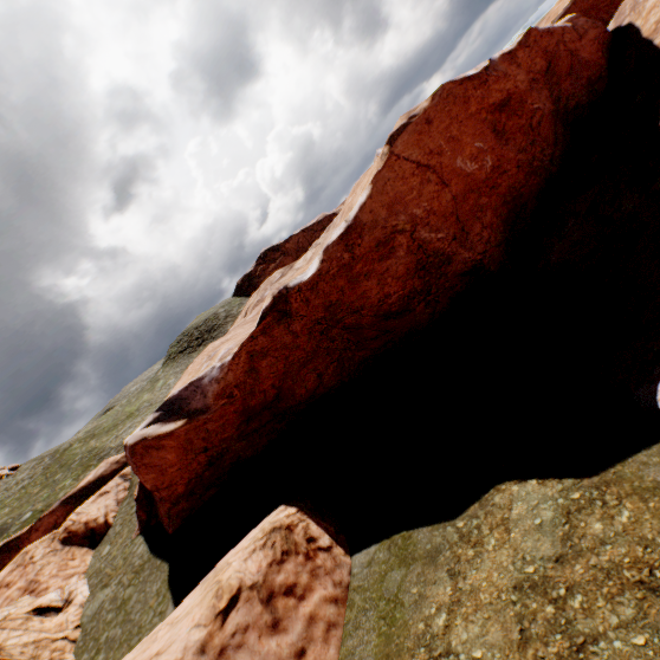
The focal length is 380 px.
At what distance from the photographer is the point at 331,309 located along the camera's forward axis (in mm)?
17866

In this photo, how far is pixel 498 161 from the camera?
18609 millimetres

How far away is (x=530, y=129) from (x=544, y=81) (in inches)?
156

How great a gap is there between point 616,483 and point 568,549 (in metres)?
2.00

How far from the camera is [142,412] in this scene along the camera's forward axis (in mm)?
47592

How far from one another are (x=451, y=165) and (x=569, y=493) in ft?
46.9

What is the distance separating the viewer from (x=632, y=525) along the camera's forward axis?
26.9ft

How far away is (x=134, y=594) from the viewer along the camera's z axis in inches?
724

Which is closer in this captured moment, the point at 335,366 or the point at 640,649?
the point at 640,649

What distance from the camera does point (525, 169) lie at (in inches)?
778

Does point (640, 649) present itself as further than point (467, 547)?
No

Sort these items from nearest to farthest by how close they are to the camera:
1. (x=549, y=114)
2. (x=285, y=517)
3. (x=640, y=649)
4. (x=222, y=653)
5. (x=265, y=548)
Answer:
(x=640, y=649) → (x=222, y=653) → (x=265, y=548) → (x=285, y=517) → (x=549, y=114)

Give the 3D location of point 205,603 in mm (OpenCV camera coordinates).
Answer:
(-3758, 8211, 11296)

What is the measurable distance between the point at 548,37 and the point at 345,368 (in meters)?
22.8

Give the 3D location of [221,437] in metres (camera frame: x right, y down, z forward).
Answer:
(-5.63, 5.54, 19.57)

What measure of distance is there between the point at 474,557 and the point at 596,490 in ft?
11.3

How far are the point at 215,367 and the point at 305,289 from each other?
19.8ft

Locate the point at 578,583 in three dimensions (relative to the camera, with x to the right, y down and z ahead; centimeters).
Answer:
(527, 538, 801)

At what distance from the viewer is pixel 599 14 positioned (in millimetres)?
31347

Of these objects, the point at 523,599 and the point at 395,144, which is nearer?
the point at 523,599

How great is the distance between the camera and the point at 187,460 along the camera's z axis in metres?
19.5

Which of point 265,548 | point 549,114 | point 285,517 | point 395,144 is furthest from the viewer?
point 549,114

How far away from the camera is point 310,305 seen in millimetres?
17568
